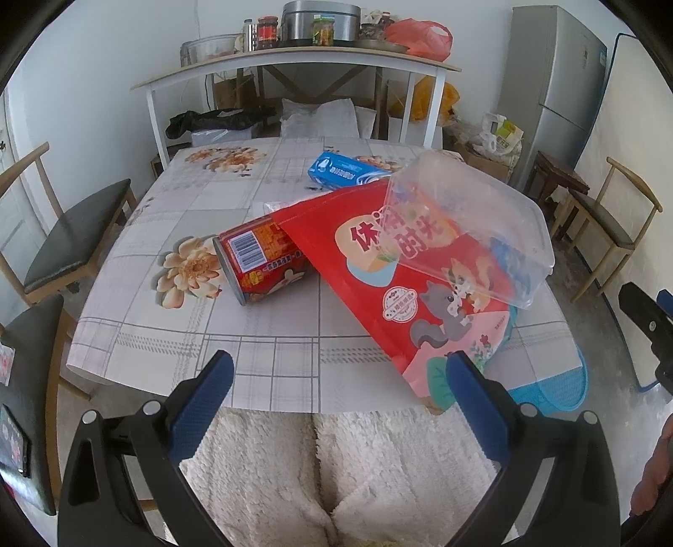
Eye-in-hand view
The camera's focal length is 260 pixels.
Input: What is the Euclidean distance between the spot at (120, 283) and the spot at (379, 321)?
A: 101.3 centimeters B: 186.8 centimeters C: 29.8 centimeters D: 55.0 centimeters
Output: C
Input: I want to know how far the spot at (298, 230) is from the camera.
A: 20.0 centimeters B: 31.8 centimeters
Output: A
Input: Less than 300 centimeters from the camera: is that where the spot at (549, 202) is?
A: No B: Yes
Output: B
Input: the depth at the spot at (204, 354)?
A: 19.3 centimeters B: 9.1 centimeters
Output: A
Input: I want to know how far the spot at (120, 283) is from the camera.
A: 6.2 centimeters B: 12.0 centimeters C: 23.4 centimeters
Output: C
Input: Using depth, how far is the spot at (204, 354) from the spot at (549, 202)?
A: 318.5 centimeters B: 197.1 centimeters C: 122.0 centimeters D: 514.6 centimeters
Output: B
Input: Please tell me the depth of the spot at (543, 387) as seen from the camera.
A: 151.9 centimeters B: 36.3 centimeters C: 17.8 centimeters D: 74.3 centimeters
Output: C
